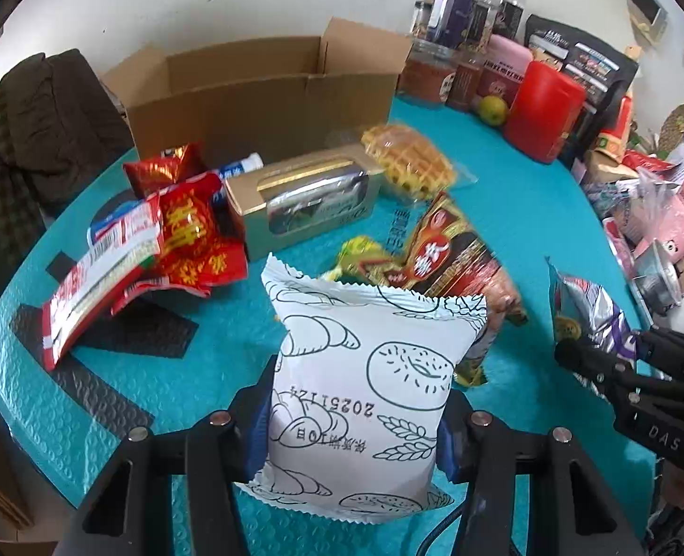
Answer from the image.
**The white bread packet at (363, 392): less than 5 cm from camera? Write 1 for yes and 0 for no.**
0

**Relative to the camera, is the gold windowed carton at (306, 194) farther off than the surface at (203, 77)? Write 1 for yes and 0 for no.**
0

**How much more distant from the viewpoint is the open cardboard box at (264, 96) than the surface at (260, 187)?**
2.4 cm.

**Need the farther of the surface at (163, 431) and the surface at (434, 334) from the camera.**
The surface at (163, 431).

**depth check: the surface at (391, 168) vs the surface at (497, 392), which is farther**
The surface at (391, 168).

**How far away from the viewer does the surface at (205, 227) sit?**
16.2 cm.

